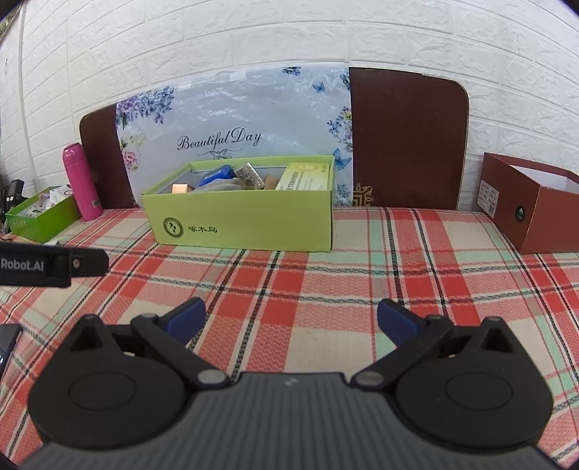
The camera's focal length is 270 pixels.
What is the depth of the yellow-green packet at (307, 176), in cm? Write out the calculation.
Real size ~ 6.8 cm
Edge pixels: (281, 176), (330, 176)
Apparent size = 330 - 281 = 49 px
Depth = focal length * real size / apparent size = 270 * 6.8 / 49 = 37.5 cm
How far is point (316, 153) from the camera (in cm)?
43.8
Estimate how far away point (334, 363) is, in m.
0.212
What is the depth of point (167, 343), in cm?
6.8
